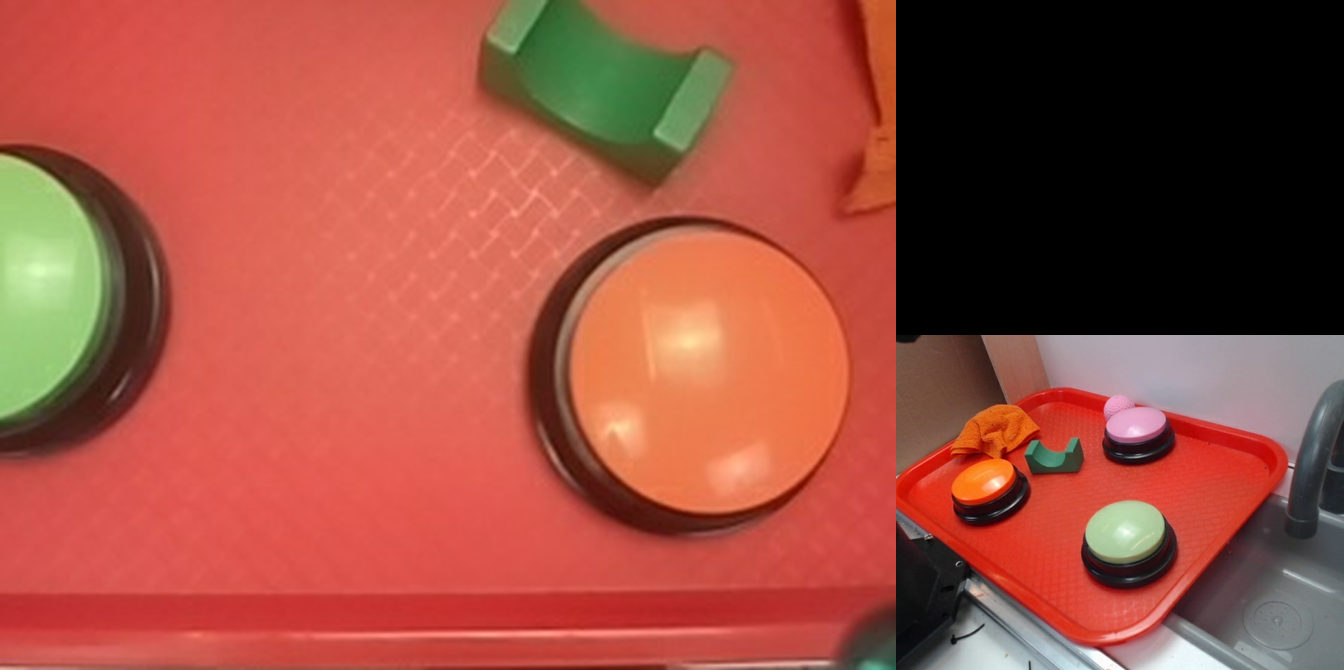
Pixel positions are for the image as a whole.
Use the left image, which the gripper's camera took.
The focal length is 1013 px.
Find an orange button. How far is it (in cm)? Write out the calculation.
Location: (704, 368)
Opposite edges: (708, 227), (708, 512)
Apparent span = 512 - 227 = 285 px
True span: about 7.1 cm
Depth = focal length * true span / apparent span = 1013 * 7.1 / 285 = 25.2 cm
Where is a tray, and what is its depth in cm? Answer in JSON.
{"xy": [329, 543], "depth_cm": 28.1}
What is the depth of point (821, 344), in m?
0.25
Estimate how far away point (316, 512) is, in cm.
28.1
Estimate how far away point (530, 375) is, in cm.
27.3
